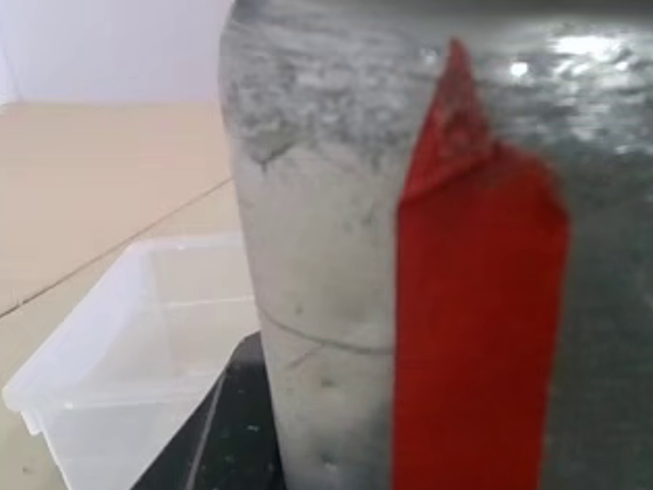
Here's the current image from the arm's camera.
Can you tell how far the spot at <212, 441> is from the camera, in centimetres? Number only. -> 6.9
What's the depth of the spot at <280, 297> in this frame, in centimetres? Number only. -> 6.1
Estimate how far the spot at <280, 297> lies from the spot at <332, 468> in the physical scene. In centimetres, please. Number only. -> 1.3
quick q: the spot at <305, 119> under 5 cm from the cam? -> nope
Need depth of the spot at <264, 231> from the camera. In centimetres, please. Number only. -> 6.2
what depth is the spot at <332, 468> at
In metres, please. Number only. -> 0.060
